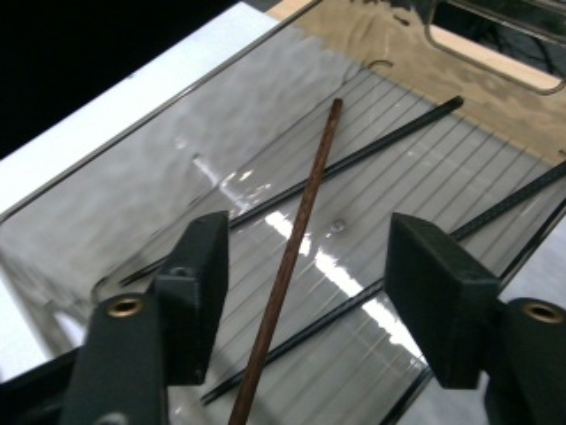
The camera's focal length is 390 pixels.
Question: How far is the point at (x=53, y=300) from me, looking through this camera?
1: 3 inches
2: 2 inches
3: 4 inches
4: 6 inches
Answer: 4

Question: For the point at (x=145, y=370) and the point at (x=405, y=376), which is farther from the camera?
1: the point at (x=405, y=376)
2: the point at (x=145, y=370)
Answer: 1

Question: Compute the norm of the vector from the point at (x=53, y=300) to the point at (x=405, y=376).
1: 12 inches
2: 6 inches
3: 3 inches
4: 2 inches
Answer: 2

